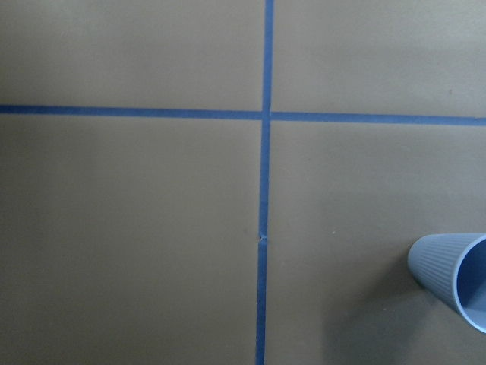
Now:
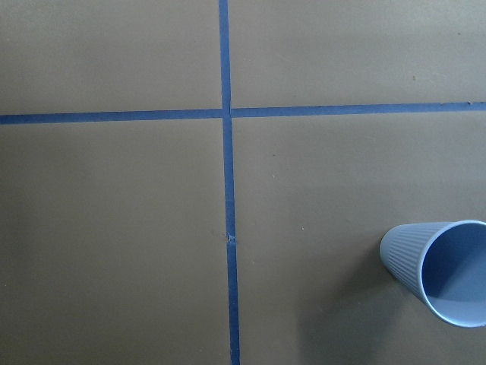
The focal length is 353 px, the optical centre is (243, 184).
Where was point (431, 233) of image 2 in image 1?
[467, 243]
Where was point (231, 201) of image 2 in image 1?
[265, 201]
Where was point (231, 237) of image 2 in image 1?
[263, 237]
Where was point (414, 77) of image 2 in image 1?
[450, 91]
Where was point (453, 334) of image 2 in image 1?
[477, 346]
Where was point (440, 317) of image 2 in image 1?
[472, 326]
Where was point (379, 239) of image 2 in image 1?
[408, 248]
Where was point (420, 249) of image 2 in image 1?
[455, 257]
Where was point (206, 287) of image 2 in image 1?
[236, 283]
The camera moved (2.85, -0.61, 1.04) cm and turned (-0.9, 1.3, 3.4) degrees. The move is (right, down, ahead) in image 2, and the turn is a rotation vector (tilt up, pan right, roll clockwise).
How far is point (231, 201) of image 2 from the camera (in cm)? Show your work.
Same point in image 1: (265, 201)
Lens distortion: small
With the camera's turn undone = (265, 201) rotated by (0.9, -1.3, -3.4) degrees = (258, 194)
Shift in x = 258 - 231 = 27 px
Pixels from centre = 258 - 243 = 15 px
Depth = (focal length · move right - pixels from centre · move ahead) / shift = (353 · 2.85 - 15 · 1.04) / 27 = (1006.05 - 15.6) / 27 = 990.45 / 27 = 36.7 cm
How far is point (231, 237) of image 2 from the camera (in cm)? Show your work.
Same point in image 1: (263, 237)
Lens distortion: small
With the camera's turn undone = (263, 237) rotated by (0.9, -1.3, -3.4) degrees = (258, 230)
Shift in x = 258 - 231 = 27 px
Pixels from centre = 258 - 243 = 15 px
Depth = (focal length · move right - pixels from centre · move ahead) / shift = (353 · 2.85 - 15 · 1.04) / 27 = (1006.05 - 15.6) / 27 = 990.45 / 27 = 36.7 cm
